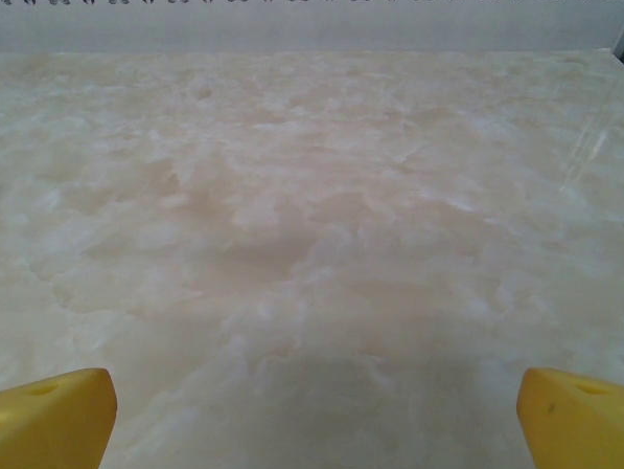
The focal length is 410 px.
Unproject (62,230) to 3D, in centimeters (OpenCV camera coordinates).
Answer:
(-14.8, -0.2, 24.3)

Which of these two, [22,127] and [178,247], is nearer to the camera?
[178,247]

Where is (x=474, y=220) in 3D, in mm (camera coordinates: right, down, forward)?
(95, -8, 239)

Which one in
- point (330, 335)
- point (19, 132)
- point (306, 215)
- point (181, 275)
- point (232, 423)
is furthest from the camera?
point (19, 132)

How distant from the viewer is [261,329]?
195 millimetres

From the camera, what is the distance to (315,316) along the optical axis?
199 millimetres

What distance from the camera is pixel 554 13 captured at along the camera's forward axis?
39.4cm

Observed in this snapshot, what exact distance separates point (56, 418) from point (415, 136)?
0.901 feet

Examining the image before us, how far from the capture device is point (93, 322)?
0.655 ft

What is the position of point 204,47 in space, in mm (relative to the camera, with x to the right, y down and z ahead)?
(-113, -197, 432)

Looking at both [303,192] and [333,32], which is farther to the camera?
[333,32]

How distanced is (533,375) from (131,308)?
0.18 m

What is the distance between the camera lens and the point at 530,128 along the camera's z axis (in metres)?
0.30

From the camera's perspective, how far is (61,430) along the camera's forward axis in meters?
0.08

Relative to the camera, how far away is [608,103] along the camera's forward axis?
323 mm

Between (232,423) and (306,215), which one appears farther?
(306,215)

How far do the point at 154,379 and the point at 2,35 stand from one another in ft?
1.48

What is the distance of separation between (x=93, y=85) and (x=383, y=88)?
0.26 metres

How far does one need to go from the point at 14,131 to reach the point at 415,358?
33.6 centimetres

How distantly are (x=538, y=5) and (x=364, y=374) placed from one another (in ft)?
1.32

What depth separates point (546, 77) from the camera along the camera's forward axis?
0.35 m

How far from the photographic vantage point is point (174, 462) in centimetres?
15.7

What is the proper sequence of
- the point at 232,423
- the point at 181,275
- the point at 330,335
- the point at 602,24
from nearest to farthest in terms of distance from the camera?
the point at 232,423 < the point at 330,335 < the point at 181,275 < the point at 602,24
